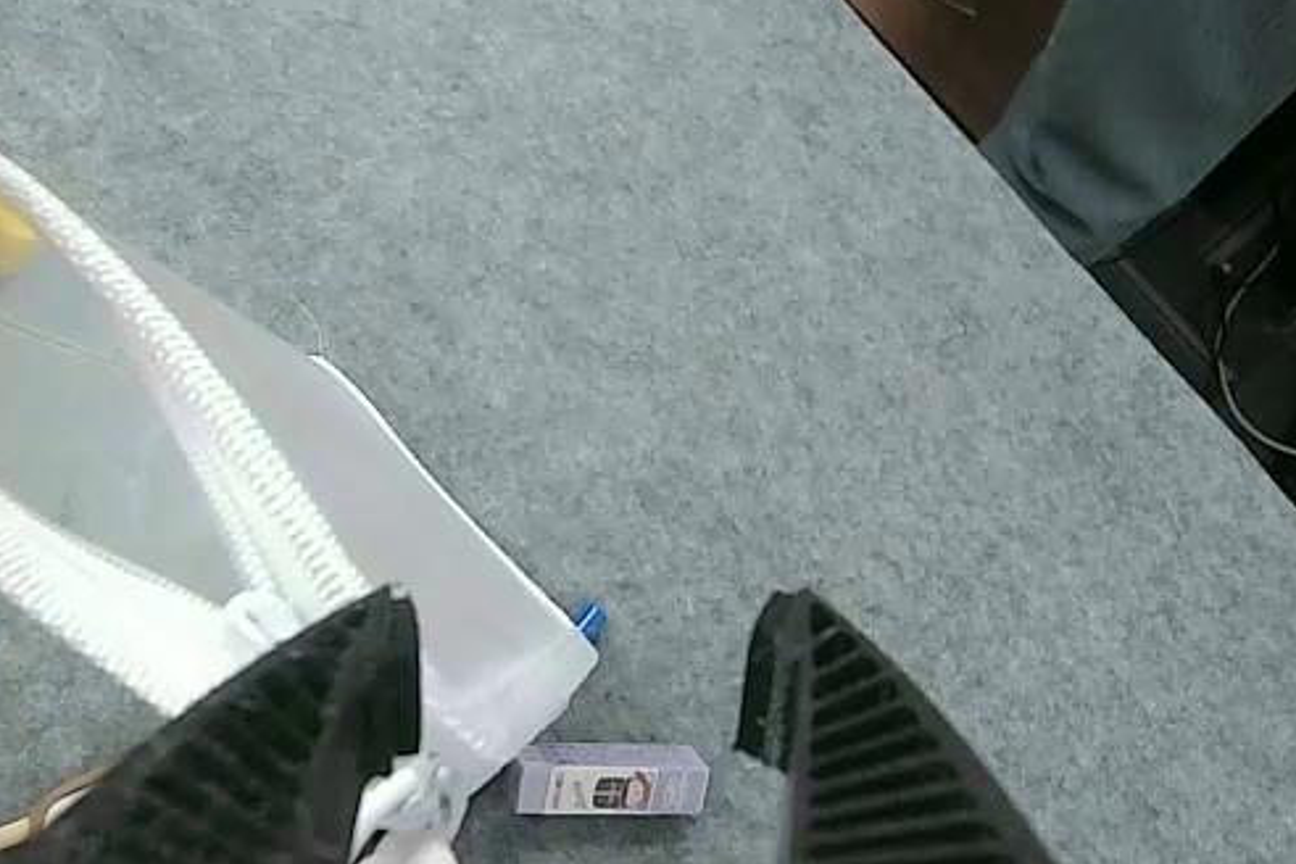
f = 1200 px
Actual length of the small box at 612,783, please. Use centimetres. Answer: 6.0 centimeters
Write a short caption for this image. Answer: A black gripper above a grey surface, near a small purple box.
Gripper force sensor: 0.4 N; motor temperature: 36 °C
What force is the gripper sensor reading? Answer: 0.4 N
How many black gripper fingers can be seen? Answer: Two
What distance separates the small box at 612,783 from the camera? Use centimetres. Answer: 35.3 centimeters
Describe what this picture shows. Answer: Two black gripper fingers reach over a grey felt-like surface with a small pale purple box, a whitish translucent item with white ribbed straps, and a bit of something blue, while part of someone's clothing shows beyond the edge.
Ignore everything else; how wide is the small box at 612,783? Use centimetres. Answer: 2.0 centimeters
